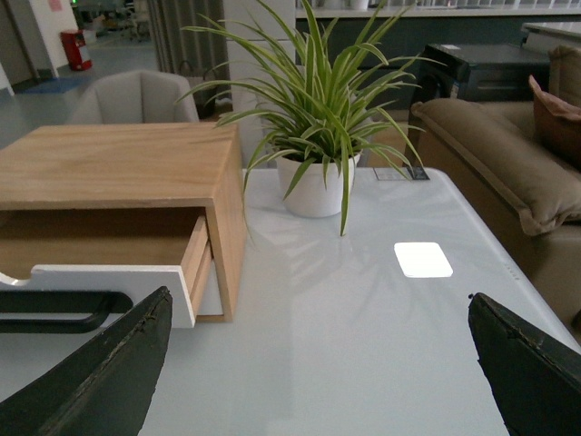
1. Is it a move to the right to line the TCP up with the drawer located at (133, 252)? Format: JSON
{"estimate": false}
